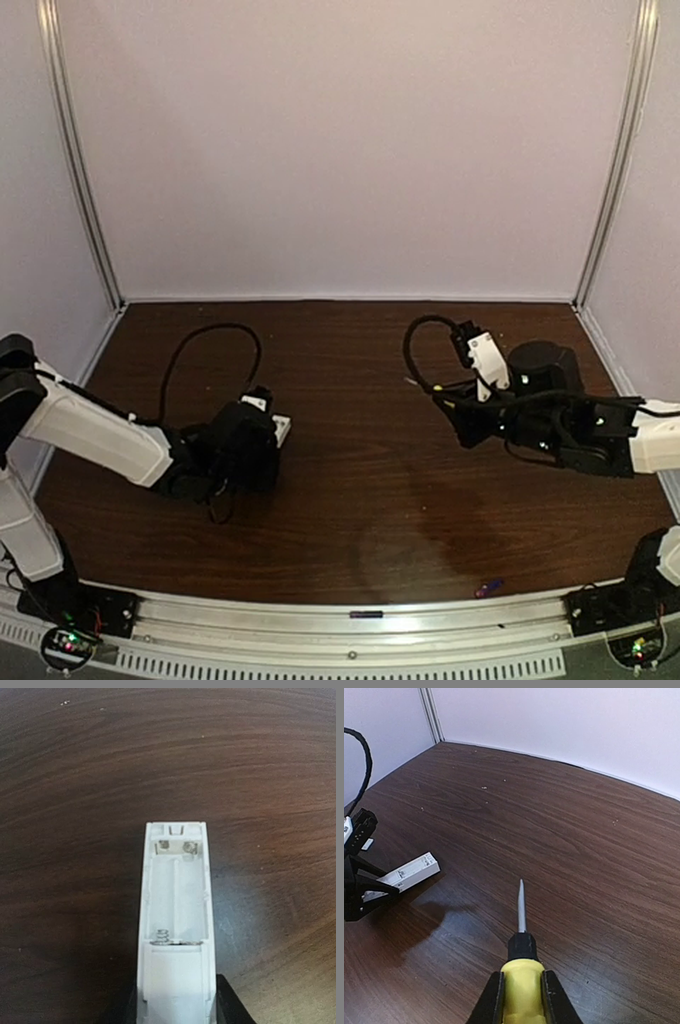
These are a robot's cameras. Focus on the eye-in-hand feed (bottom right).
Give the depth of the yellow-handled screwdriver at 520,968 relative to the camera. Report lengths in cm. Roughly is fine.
It's 9cm away.

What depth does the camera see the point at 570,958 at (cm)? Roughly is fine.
It's roughly 25cm from the lens.

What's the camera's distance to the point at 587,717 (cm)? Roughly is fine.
44cm, roughly.

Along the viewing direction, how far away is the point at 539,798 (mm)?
Estimated at 450mm.

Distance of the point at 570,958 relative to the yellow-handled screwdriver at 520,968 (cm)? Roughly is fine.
Roughly 19cm.

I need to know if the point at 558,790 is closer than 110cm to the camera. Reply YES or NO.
YES

